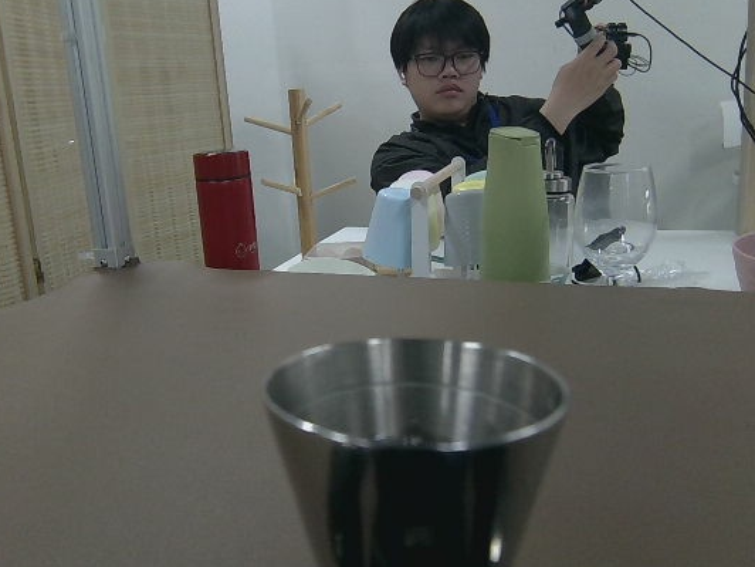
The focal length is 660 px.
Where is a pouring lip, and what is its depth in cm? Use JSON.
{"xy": [549, 419], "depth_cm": 19.5}
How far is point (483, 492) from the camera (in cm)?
17.9
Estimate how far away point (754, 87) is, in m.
1.012
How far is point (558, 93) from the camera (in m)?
1.233
